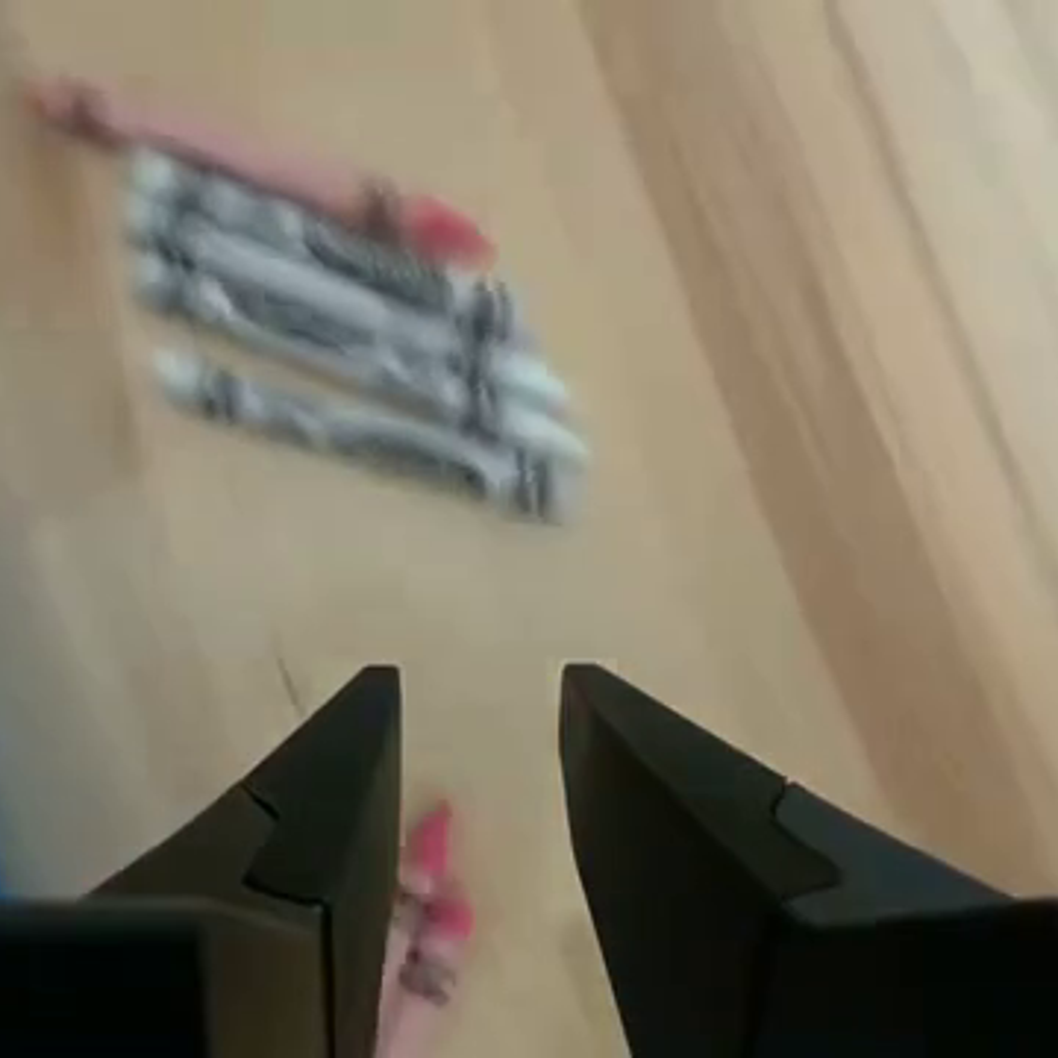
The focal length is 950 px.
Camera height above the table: 18 cm.
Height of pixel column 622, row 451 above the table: 0 cm.
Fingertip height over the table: 7 cm.
